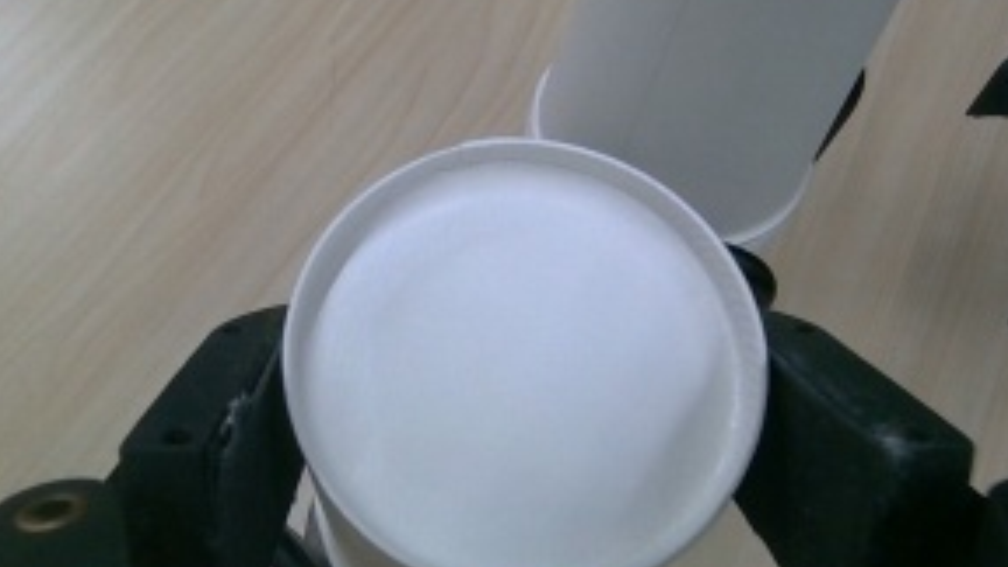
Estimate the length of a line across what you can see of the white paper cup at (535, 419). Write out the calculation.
True size ≈ 5.1 cm
Edge pixels: (350, 205), (661, 565)
Size in the image = √((661 - 350)² + (565 - 205)²) = 476 px
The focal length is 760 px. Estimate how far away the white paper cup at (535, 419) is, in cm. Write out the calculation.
Distance = focal length · true size / size in the image = 760 · 5.1 / 476 = 8.1 cm
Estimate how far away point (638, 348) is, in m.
0.084
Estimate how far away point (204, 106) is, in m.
0.341
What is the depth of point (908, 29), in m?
0.364
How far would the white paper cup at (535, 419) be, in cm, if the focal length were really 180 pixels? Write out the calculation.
Distance = focal length · true size / size in the image = 180 · 5.1 / 476 = 1.9 cm
